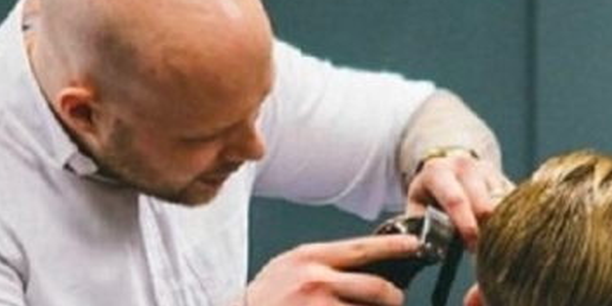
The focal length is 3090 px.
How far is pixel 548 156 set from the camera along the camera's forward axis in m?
4.28

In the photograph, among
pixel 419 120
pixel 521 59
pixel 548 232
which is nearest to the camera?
pixel 548 232

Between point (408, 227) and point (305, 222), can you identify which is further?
point (305, 222)

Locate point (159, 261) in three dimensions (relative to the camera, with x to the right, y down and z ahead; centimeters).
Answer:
(-16, 12, 342)

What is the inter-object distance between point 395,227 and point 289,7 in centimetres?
125

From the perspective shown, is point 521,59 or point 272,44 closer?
point 272,44

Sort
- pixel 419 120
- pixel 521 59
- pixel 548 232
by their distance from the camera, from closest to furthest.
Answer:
pixel 548 232
pixel 419 120
pixel 521 59

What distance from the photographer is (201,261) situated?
3478mm

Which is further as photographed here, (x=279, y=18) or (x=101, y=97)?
(x=279, y=18)

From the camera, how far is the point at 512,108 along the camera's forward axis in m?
4.29

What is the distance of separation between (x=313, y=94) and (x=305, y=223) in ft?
2.23

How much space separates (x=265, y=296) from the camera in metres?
3.02

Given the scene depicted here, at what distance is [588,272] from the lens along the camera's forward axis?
2.90m

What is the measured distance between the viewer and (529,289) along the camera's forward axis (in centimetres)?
293

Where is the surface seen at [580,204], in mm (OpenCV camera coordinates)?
(258, 49, 2908)

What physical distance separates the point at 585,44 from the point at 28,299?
1226 millimetres

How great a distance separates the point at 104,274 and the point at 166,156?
0.74ft

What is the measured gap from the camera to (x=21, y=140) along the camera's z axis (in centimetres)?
329

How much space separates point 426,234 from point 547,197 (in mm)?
228

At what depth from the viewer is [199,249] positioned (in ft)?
11.4

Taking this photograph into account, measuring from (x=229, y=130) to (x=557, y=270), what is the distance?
44 cm

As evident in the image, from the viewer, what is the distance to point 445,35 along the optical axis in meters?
4.31

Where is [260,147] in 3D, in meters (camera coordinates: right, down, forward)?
(-0.05, -0.01, 3.23)
